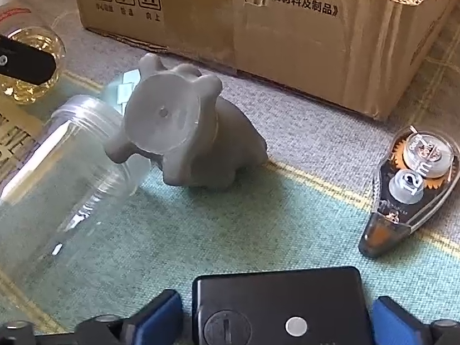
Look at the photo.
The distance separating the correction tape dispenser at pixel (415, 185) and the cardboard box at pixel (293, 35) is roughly 98 millimeters.
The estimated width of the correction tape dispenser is 33 millimeters.
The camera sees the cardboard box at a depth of 203 millimeters.
